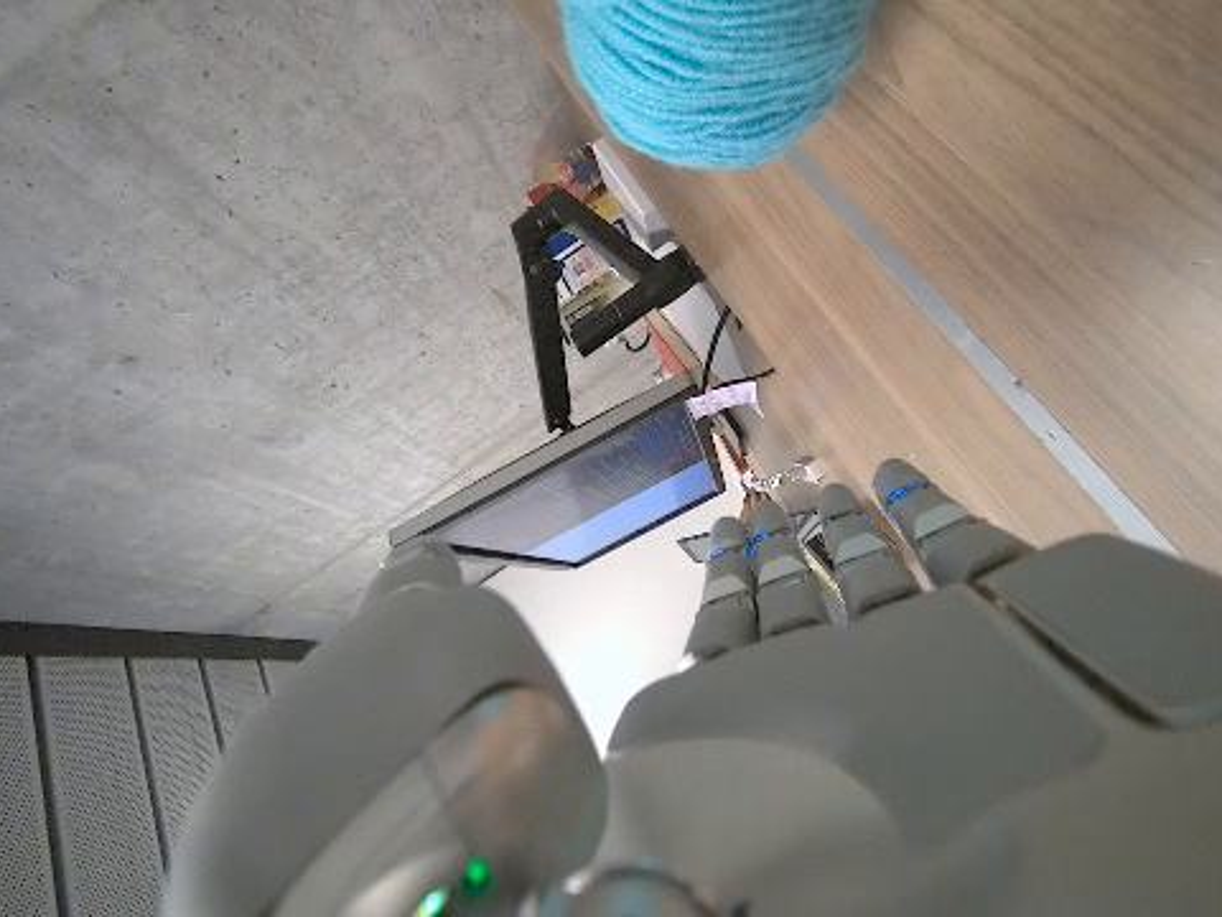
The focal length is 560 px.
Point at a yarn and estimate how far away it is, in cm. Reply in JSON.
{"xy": [709, 75], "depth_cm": 17.5}
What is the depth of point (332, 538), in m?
1.680
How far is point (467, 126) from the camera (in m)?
0.970
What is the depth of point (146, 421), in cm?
107.8
